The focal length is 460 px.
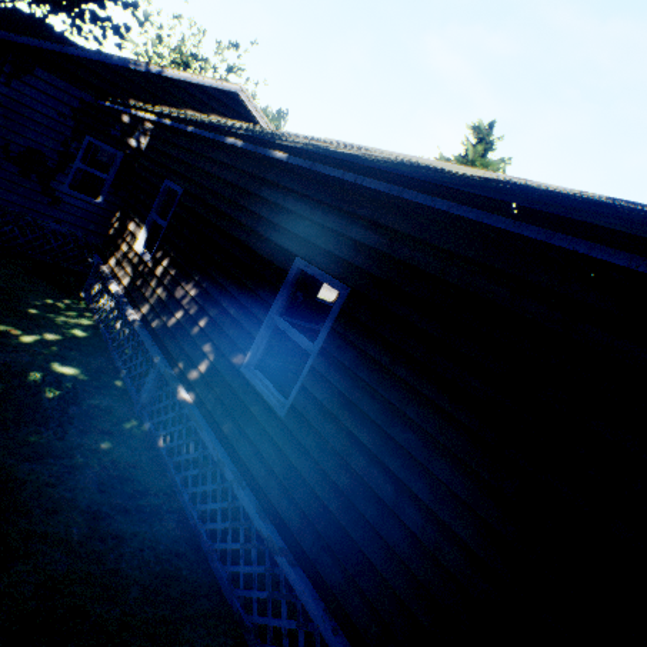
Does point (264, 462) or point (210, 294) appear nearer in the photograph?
point (264, 462)

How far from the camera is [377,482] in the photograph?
4.12 m

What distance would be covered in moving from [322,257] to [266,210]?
59.2 inches

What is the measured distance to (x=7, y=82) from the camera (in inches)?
377

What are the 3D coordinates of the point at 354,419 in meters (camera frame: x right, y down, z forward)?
(0.28, 0.88, 4.42)

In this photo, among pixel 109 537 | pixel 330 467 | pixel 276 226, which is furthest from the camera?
pixel 276 226

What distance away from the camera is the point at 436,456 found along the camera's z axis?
3812mm

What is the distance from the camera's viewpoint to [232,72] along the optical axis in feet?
187

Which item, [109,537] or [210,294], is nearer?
[109,537]

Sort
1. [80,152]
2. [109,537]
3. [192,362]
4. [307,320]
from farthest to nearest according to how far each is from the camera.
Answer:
[307,320]
[80,152]
[192,362]
[109,537]

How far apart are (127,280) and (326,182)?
5.64 meters

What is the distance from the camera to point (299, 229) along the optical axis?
563 cm

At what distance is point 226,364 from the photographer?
6.02m

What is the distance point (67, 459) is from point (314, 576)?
3.46m

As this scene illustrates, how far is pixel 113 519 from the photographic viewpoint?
5.26 metres

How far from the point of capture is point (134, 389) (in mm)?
7917

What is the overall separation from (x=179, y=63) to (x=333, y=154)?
64.0m

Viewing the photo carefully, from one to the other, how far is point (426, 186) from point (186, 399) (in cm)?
473

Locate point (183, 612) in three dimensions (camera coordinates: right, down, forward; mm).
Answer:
(-1404, 2842, 4714)

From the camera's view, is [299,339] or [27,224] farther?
[27,224]

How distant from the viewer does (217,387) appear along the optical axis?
6.03 m

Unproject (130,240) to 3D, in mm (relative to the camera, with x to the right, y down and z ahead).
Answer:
(-4182, -1798, 9484)

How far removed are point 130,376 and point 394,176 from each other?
6711mm
